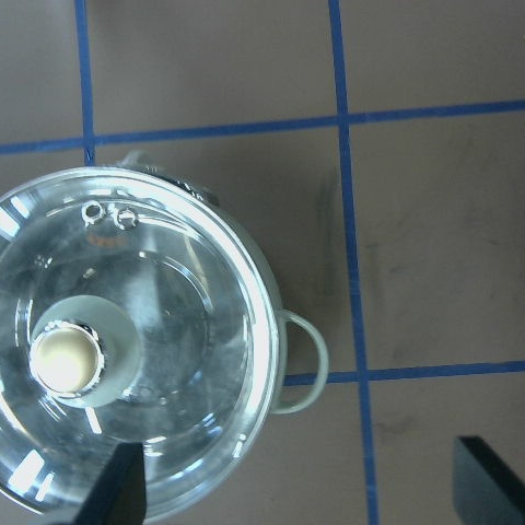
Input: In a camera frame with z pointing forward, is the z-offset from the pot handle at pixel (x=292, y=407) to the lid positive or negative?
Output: Negative.
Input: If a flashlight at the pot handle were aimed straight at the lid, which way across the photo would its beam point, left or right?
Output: Left.
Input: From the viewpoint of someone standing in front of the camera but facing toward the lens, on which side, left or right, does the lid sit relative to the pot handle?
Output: Right.
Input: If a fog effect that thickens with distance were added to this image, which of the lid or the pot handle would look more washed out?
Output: The pot handle.
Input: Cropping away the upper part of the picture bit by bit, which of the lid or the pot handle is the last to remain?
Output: The pot handle.
